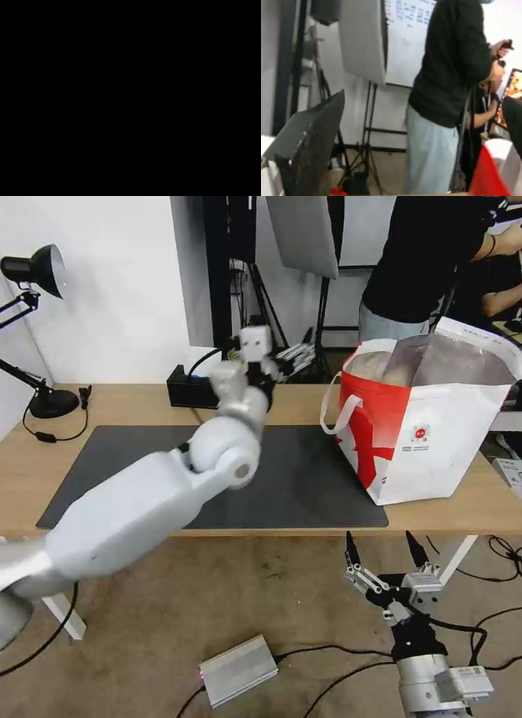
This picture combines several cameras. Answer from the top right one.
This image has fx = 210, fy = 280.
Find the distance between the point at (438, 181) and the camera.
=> 116.8 cm.
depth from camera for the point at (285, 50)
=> Maybe 62.6 cm.
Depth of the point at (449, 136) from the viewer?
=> About 115.8 cm from the camera.
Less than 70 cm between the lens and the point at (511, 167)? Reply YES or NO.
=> YES
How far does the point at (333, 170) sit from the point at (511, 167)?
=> They're about 189.2 cm apart.
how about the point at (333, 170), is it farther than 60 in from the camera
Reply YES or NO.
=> YES
